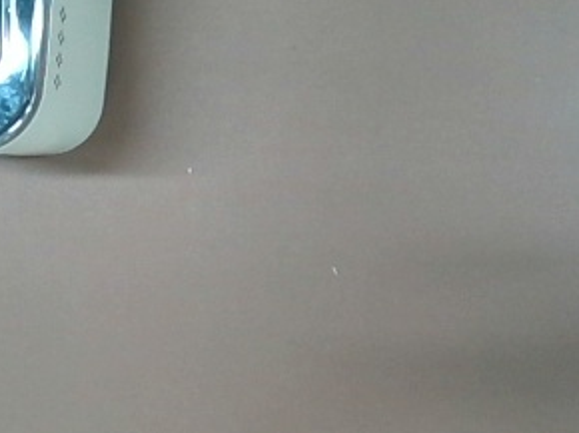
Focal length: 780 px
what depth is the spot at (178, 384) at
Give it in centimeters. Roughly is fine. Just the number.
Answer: 62
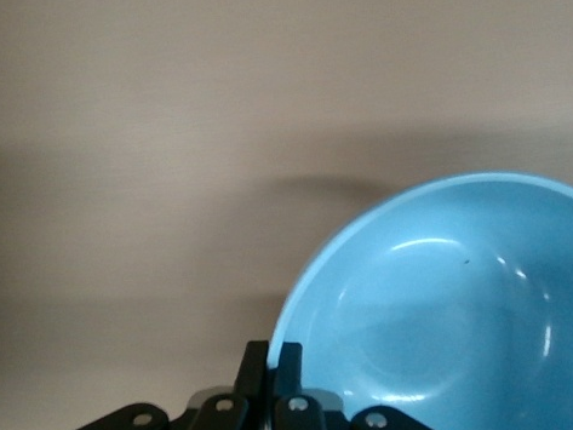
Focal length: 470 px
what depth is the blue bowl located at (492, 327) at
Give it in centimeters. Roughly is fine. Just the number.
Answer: 18
